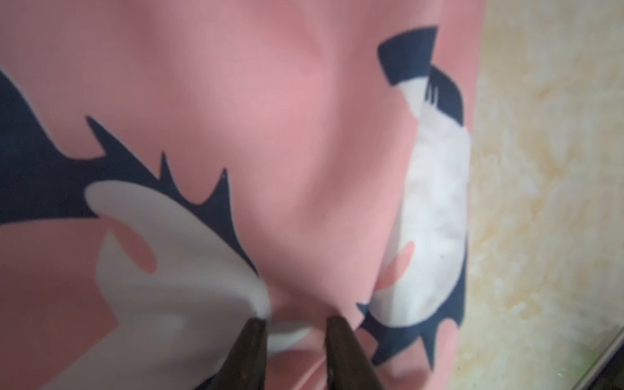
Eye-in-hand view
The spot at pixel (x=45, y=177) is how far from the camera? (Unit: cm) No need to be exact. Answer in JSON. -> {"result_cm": 7}
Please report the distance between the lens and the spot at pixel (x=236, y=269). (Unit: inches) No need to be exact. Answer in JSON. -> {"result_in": 4}
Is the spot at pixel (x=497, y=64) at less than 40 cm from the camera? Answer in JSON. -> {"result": true}
